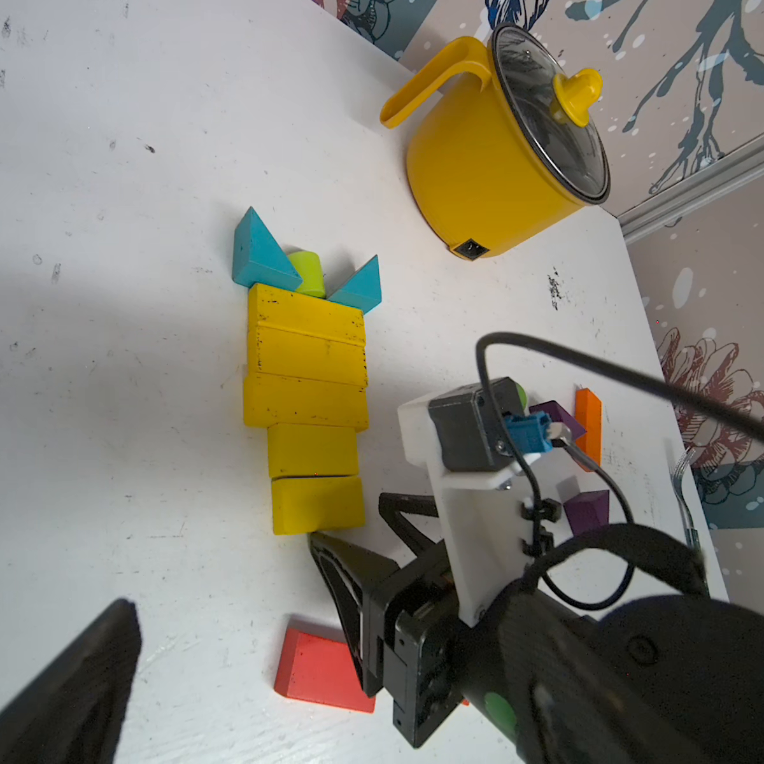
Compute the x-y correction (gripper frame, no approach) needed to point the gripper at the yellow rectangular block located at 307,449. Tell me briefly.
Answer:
Go 0.8 cm to the left and 7.6 cm down.
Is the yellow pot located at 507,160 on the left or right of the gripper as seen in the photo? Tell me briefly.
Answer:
Looks like right.
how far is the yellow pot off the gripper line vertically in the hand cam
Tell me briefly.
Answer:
The yellow pot is 7.4 cm up.
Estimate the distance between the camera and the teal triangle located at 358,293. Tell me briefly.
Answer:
It's roughly 31.8 cm from the lens.
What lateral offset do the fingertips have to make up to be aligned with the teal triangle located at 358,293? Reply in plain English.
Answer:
For the teal triangle located at 358,293: 2.8 cm to the right.
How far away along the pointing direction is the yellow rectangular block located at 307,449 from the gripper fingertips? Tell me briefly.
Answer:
The yellow rectangular block located at 307,449 is 16.1 cm ahead.
